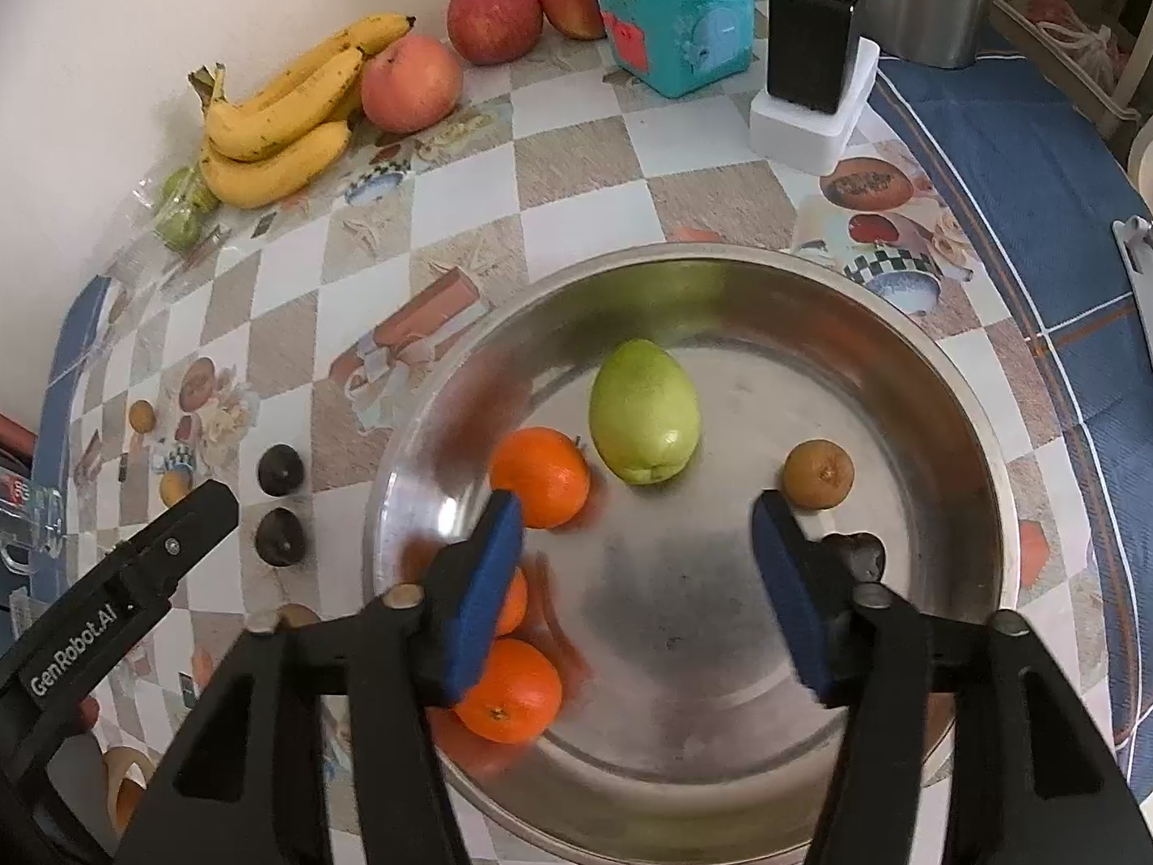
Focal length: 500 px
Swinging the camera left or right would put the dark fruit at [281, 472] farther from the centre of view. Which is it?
right
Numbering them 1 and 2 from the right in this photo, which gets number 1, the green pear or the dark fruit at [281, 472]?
the green pear
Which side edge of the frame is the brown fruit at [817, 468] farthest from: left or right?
left
